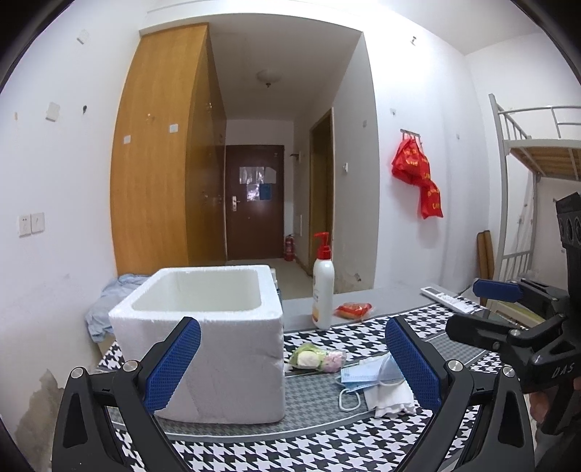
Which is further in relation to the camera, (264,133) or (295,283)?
(264,133)

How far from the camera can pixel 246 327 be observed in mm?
184

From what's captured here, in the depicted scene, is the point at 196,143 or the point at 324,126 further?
the point at 324,126

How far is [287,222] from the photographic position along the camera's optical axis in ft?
13.196

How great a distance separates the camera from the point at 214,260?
98.99 inches

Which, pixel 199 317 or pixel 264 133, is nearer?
pixel 199 317

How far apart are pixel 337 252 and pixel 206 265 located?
126.9cm

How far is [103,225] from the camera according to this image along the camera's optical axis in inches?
41.87

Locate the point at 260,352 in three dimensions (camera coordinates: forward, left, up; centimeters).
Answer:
(19.2, 3.0, -9.2)

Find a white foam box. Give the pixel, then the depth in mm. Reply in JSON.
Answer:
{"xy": [207, 341], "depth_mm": 179}

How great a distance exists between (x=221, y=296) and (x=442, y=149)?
6.603ft

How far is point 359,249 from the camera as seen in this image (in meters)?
1.735

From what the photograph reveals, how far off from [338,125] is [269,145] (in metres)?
2.045

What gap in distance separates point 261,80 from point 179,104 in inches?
61.90

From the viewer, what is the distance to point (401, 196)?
143.7cm

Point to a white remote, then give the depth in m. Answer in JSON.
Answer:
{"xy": [441, 294], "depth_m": 0.537}

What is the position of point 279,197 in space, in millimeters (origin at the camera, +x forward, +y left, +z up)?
(3895, 226, 980)

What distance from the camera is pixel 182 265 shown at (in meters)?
1.343

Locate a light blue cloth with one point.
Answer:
(105,309)

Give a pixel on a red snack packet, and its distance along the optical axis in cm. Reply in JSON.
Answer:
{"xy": [353, 309], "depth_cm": 49.2}

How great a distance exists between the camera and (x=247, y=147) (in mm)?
3591
